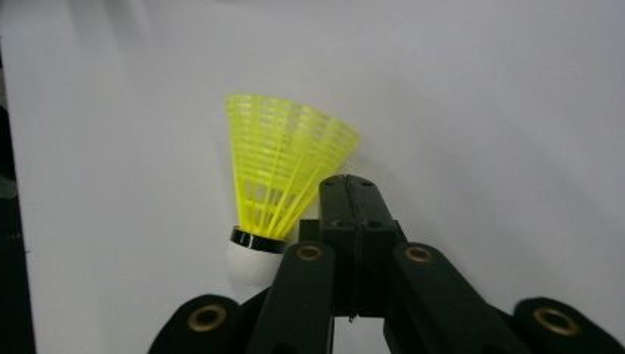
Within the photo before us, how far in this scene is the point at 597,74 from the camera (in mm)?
177

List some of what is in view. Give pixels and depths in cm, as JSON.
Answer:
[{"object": "shuttlecock", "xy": [285, 177], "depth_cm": 14.1}]

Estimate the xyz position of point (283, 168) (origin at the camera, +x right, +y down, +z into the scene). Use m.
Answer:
(-0.012, -0.004, 0.141)

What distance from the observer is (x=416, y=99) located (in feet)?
0.611

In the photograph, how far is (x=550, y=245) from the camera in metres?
0.145

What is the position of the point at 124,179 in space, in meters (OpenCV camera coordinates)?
(-0.113, 0.001, 0.192)

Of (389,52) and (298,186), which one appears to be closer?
(298,186)

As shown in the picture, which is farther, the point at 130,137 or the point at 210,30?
the point at 210,30

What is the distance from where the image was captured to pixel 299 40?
21.8cm

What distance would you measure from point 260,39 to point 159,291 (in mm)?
172

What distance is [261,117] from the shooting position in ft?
0.453

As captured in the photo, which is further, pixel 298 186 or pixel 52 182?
pixel 52 182

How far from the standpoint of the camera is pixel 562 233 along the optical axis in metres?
0.146

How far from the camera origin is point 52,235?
18.4 centimetres

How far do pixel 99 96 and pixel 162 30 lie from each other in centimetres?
6.9

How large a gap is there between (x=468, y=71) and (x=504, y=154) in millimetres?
57

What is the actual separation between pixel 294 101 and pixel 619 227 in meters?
0.174

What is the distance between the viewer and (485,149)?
0.551 feet
